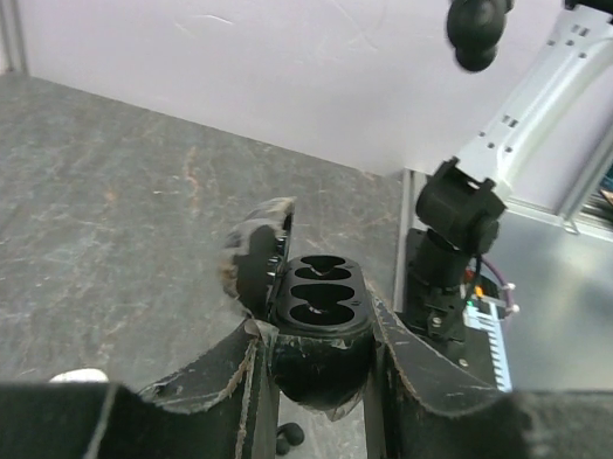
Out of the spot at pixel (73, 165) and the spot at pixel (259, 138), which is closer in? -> the spot at pixel (73, 165)
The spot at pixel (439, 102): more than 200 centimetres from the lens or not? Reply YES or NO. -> NO
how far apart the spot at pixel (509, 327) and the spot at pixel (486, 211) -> 15.9 centimetres
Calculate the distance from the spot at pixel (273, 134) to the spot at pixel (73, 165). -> 33.4 centimetres
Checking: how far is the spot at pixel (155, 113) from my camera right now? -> 80.1 centimetres
